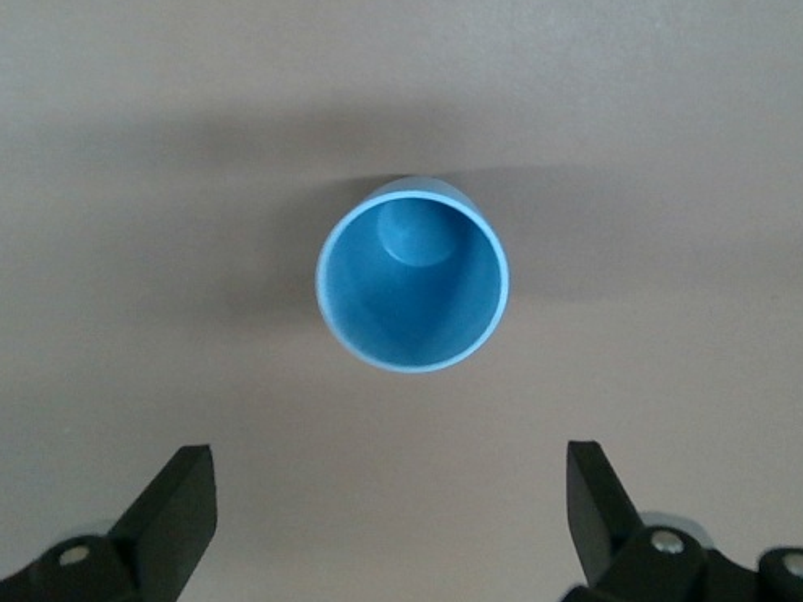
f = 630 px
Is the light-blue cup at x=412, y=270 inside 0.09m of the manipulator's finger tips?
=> no
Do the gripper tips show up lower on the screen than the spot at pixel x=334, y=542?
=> no
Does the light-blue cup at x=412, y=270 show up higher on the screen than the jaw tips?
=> yes
